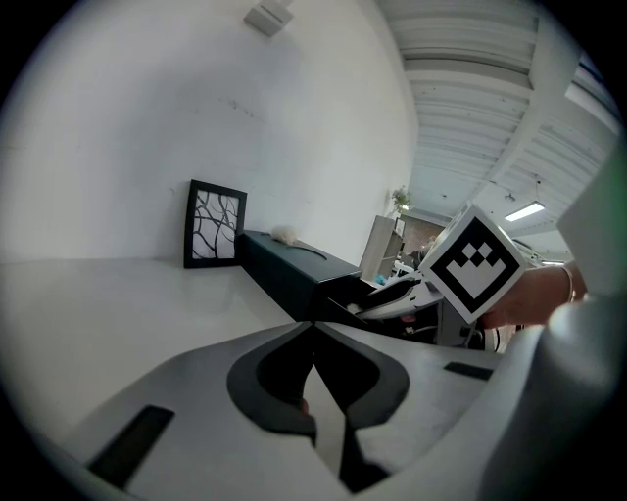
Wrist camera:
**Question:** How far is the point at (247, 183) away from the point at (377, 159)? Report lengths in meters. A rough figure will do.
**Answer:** 0.74 m.

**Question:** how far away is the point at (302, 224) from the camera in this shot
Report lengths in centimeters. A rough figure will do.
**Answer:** 45 cm.

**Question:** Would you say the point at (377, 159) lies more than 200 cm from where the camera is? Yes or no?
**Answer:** No.

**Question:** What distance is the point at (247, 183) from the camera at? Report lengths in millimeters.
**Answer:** 283 mm.

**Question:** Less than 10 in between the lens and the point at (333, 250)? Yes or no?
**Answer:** No.

